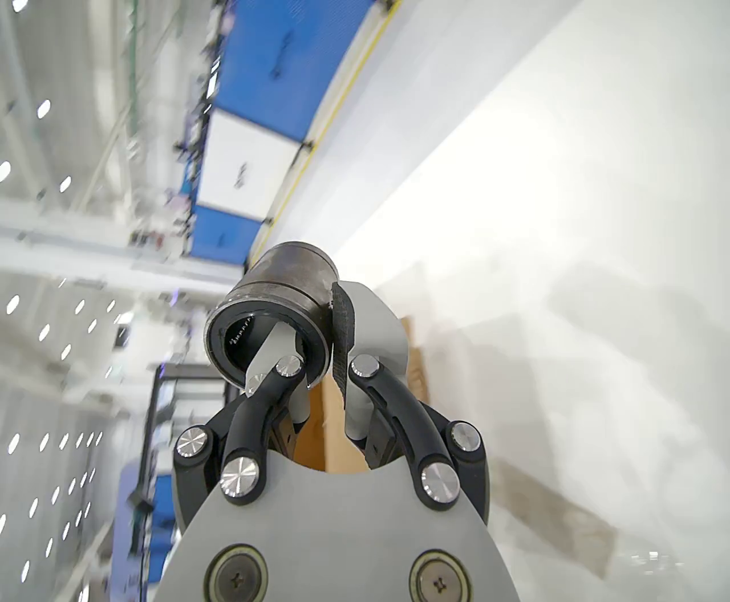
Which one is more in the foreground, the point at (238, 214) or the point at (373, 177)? point at (373, 177)
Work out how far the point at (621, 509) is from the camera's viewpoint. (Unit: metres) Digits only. 0.19
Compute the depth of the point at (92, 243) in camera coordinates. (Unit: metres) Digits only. 3.80
